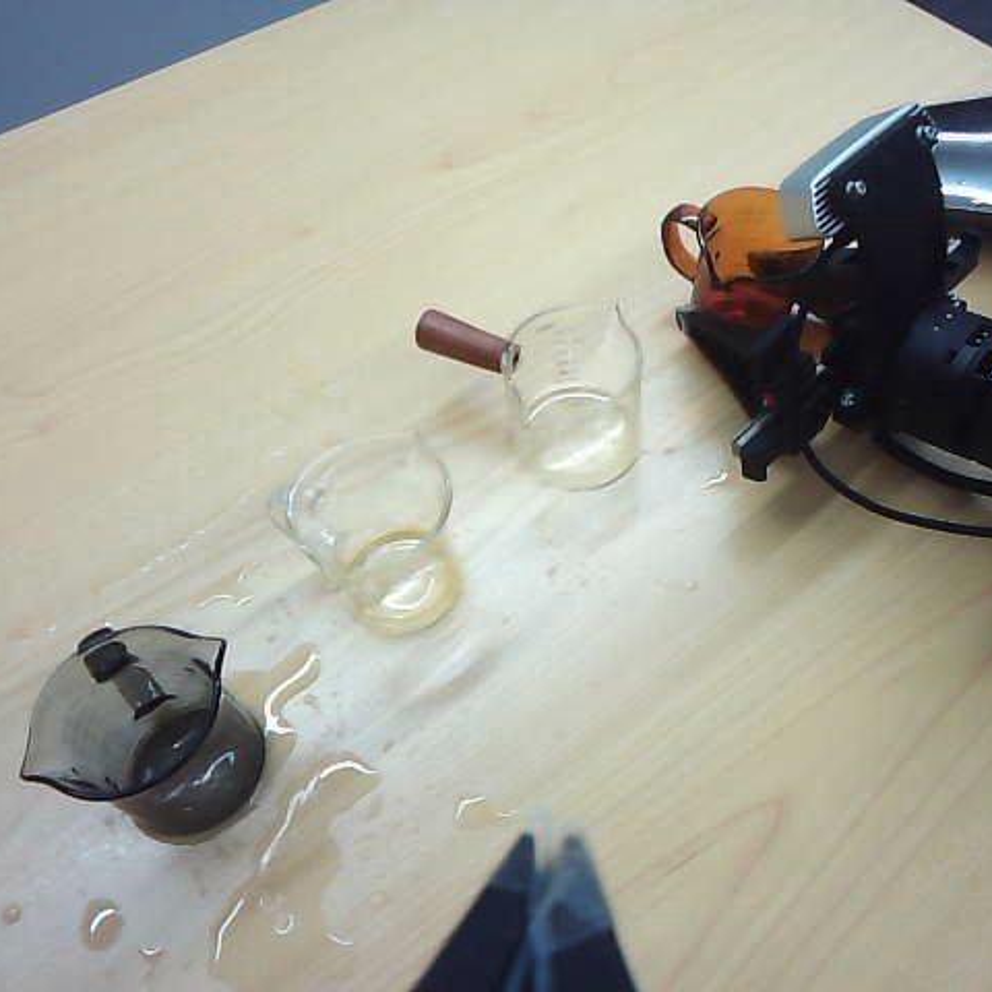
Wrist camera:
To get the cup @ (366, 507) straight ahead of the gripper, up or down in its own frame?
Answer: down
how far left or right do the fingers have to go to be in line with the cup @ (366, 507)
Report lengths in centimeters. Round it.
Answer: 11 to the left
